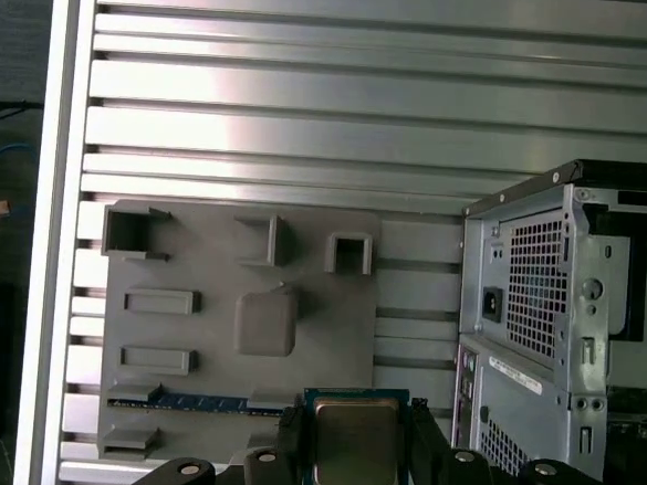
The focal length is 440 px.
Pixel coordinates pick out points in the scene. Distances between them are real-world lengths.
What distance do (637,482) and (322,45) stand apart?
1.417ft

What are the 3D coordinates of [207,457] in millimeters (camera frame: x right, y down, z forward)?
(-93, 173, 347)

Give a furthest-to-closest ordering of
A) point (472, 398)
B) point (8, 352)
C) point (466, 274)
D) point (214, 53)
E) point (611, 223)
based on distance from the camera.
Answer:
point (8, 352), point (214, 53), point (466, 274), point (472, 398), point (611, 223)

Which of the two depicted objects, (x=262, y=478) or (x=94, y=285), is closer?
(x=262, y=478)

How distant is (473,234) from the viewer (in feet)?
1.142

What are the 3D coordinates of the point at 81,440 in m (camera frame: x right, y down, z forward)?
(-0.200, 0.164, 0.358)

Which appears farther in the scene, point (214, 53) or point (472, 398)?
point (214, 53)

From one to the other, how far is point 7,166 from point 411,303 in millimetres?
1338

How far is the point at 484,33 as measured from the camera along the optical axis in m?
0.367

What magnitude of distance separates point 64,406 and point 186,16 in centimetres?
34.2

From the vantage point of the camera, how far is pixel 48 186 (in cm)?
36.7

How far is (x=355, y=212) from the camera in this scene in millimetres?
356

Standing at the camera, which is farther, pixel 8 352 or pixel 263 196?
pixel 8 352

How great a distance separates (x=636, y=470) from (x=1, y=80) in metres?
1.633

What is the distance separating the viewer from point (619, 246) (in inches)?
7.36

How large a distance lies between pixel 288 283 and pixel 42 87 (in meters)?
1.290

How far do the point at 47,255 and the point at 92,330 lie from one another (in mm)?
73

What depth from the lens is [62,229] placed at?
14.39 inches

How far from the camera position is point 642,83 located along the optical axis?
1.190ft

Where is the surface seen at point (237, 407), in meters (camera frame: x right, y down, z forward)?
(-0.066, 0.125, 0.330)

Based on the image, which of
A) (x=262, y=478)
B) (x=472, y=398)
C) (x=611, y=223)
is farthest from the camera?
(x=472, y=398)

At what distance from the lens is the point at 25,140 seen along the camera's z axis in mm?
1250

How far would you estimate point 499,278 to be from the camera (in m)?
0.309
